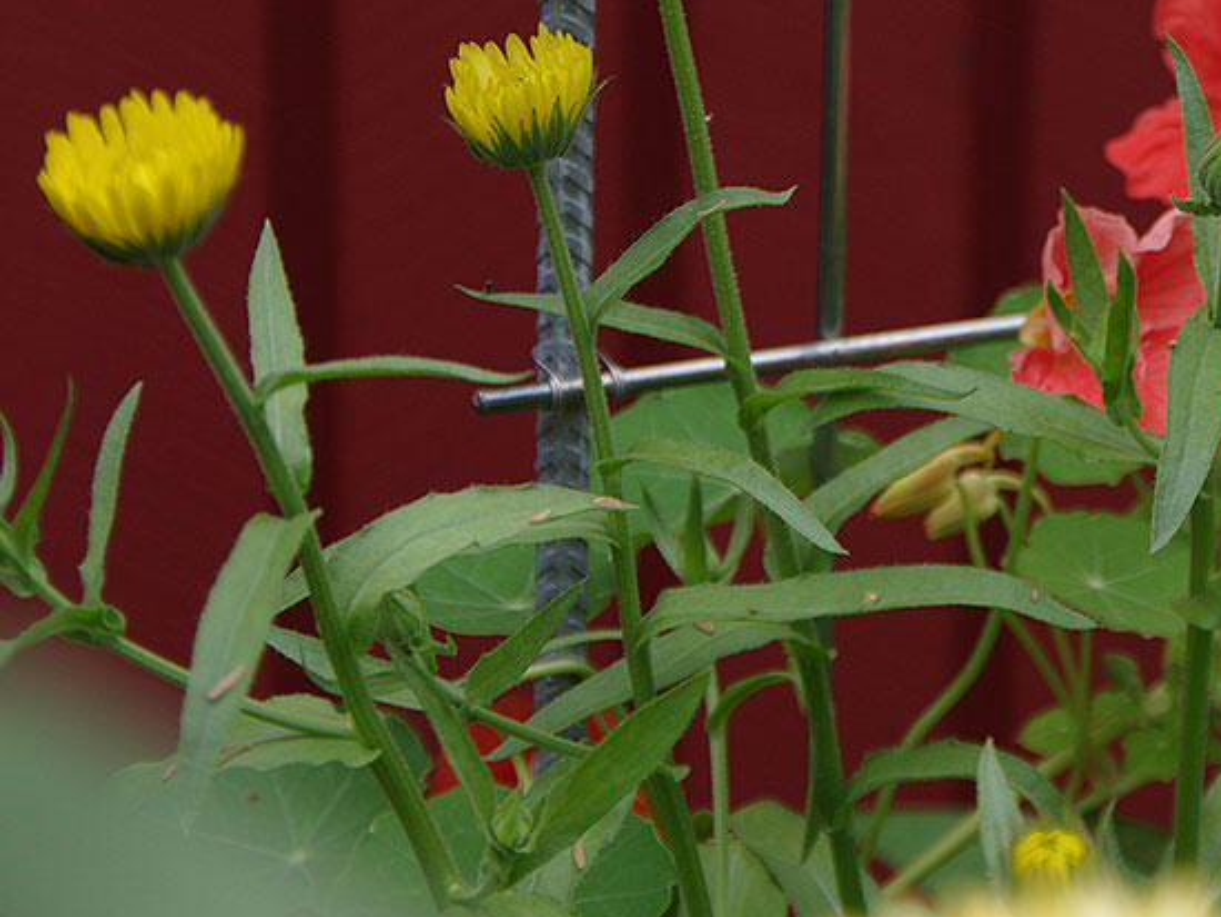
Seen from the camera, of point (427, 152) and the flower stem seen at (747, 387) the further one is point (427, 152).
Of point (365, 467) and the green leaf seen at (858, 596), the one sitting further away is point (365, 467).
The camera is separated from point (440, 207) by 81.6 cm.
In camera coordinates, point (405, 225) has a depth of 81.5 cm.
